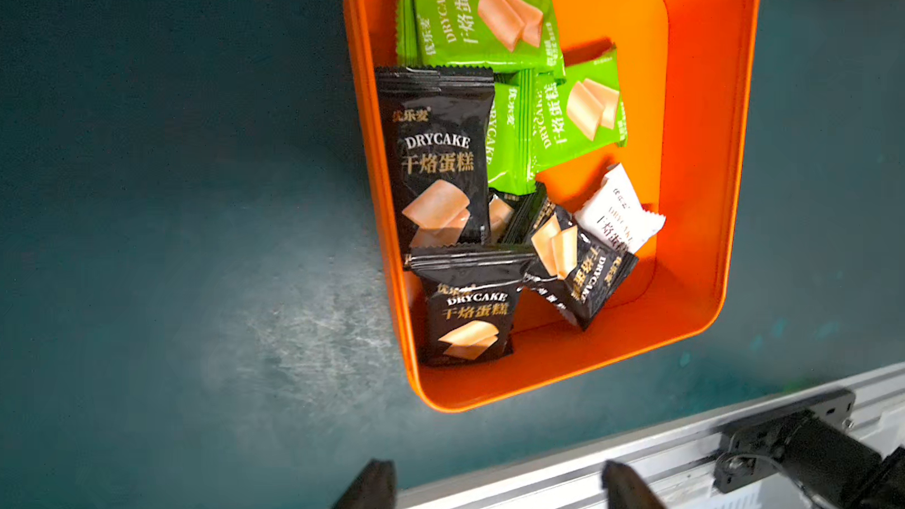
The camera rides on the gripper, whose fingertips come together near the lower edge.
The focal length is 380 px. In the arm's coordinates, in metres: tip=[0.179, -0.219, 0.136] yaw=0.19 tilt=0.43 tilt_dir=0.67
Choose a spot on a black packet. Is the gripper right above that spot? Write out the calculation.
Black packet: at (473, 277)
Where the gripper would land: (425, 335)
Gap right in the picture ≈ 0.023 m
Gap up in the picture ≈ 0.027 m
Picture right, in the arm's axes = (cos(yaw), sin(yaw)) = (cos(0.19), sin(0.19)) = (0.982, 0.189)
Picture up, in the arm's axes = (-sin(yaw), cos(yaw)) = (-0.189, 0.982)
Move = gap right · picture right + gap up · picture up = 0.023 · (0.982, 0.189) + 0.027 · (-0.189, 0.982) = (0.017, 0.031) m
Goal = tip + move = (0.179, -0.219) + (0.017, 0.031) = (0.196, -0.188) m
Length of the move = √(0.017² + 0.031²) = 0.035 m
Lined up (within 0.02 m)? 0.035 ≥ 0.02, so no
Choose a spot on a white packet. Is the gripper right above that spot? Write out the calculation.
White packet: at (611, 217)
Where the gripper would land: (425, 335)
Gap right in the picture ≈ 0.115 m
Gap up in the picture ≈ 0.045 m
Picture right, in the arm's axes = (cos(yaw), sin(yaw)) = (cos(0.19), sin(0.19)) = (0.982, 0.189)
Picture up, in the arm's axes = (-sin(yaw), cos(yaw)) = (-0.189, 0.982)
Move = gap right · picture right + gap up · picture up = 0.115 · (0.982, 0.189) + 0.045 · (-0.189, 0.982) = (0.104, 0.066) m
Goal = tip + move = (0.179, -0.219) + (0.104, 0.066) = (0.283, -0.153) m
Length of the move = √(0.104² + 0.066²) = 0.123 m
Lined up (within 0.02 m)? 0.123 ≥ 0.02, so no
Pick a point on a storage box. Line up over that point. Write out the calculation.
Storage box: at (670, 2)
Where the gripper would land: (425, 335)
Gap right in the picture ≈ 0.153 m
Gap up in the picture ≈ 0.156 m
Picture right, in the arm's axes = (cos(yaw), sin(yaw)) = (cos(0.19), sin(0.19)) = (0.982, 0.189)
Picture up, in the arm's axes = (-sin(yaw), cos(yaw)) = (-0.189, 0.982)
Move = gap right · picture right + gap up · picture up = 0.153 · (0.982, 0.189) + 0.156 · (-0.189, 0.982) = (0.121, 0.182) m
Goal = tip + move = (0.179, -0.219) + (0.121, 0.182) = (0.300, -0.037) m
Length of the move = √(0.121² + 0.182²) = 0.219 m
Lined up to begin with (within 0.02 m)? 0.219 ≥ 0.02, so no
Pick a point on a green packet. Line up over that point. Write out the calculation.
Green packet: at (477, 16)
Where the gripper would land: (425, 335)
Gap right in the picture ≈ 0.032 m
Gap up in the picture ≈ 0.131 m
Picture right, in the arm's axes = (cos(yaw), sin(yaw)) = (cos(0.19), sin(0.19)) = (0.982, 0.189)
Picture up, in the arm's axes = (-sin(yaw), cos(yaw)) = (-0.189, 0.982)
Move = gap right · picture right + gap up · picture up = 0.032 · (0.982, 0.189) + 0.131 · (-0.189, 0.982) = (0.007, 0.135) m
Goal = tip + move = (0.179, -0.219) + (0.007, 0.135) = (0.186, -0.084) m
Length of the move = √(0.007² + 0.135²) = 0.135 m
Lined up to begin with (within 0.02 m)? 0.135 ≥ 0.02, so no
